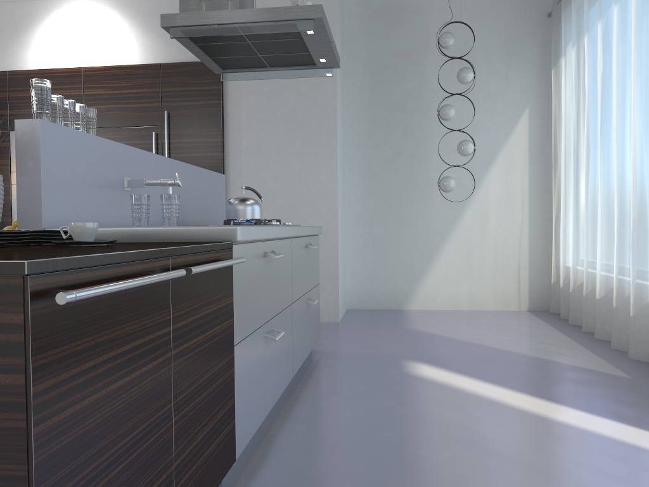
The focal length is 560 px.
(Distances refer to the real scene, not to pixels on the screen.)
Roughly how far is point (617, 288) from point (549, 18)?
3238mm

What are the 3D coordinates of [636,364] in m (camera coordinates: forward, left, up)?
(3.62, -2.01, -0.78)

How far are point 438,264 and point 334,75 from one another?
226cm

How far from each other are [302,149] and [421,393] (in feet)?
9.66

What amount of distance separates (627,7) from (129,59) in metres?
4.33

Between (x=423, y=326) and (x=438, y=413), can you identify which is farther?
(x=423, y=326)

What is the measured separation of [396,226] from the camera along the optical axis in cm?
609

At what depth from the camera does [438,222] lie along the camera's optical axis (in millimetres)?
6034

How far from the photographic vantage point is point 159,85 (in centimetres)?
542

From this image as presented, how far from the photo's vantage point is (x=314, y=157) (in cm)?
531

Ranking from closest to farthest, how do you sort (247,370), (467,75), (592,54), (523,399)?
(247,370), (523,399), (592,54), (467,75)

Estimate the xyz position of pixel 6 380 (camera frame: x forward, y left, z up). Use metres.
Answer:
(0.87, 0.49, -0.21)

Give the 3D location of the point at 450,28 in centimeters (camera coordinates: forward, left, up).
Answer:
(596, -133, 227)

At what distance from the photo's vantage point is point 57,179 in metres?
2.11

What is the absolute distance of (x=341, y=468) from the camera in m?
2.10

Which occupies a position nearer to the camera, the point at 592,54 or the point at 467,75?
the point at 592,54

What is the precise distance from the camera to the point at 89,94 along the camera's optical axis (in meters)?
5.51

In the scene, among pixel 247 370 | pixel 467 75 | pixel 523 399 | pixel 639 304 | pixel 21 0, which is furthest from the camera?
pixel 21 0

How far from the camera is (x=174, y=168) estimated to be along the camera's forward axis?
3.23 metres

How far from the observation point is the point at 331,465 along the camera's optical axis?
2129 millimetres

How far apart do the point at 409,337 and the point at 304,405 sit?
189 centimetres

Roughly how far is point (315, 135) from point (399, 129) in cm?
118

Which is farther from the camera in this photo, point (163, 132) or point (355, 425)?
point (163, 132)
